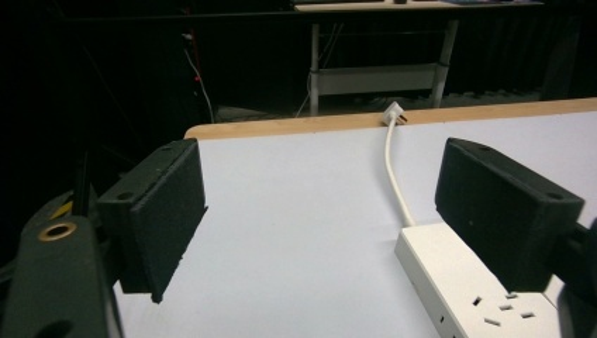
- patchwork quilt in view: No.
